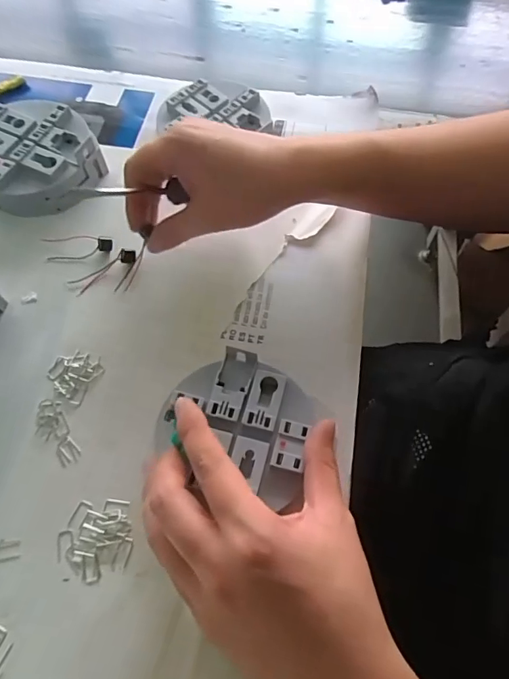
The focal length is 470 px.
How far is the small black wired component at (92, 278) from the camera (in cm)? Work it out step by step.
Edge pixels: (76, 294), (137, 255)
Physical size: about 5.6 cm
Apparent size = sqrt((137 - 76)^2 + (294 - 255)^2) = 72 px
Depth = focal length * physical size / apparent size = 470 * 5.6 / 72 = 36.6 cm
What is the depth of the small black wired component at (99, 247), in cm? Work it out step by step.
Edge pixels: (46, 258), (112, 251)
Physical size: about 5.3 cm
Apparent size = sqrt((112 - 46)^2 + (258 - 251)^2) = 66 px
Depth = focal length * physical size / apparent size = 470 * 5.3 / 66 = 37.7 cm
